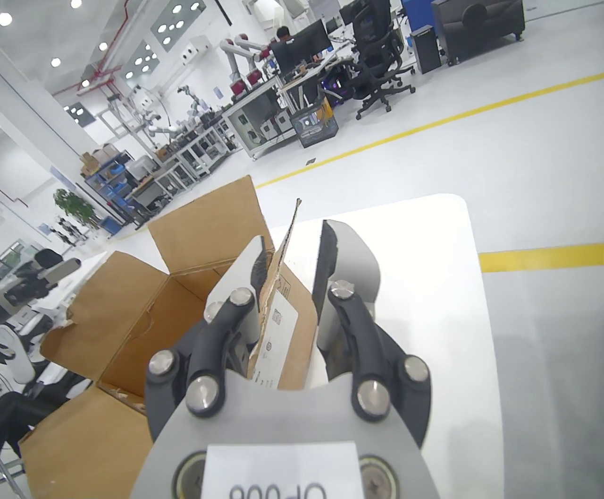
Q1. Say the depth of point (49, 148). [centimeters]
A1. 457.5 centimeters.

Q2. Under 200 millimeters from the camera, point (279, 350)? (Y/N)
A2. N.

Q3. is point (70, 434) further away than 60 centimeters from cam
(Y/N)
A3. N.

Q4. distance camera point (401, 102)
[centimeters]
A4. 248.5 centimeters.

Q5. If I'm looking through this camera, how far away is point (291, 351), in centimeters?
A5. 31.4 centimeters.

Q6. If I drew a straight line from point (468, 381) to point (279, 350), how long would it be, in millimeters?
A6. 231 millimeters.

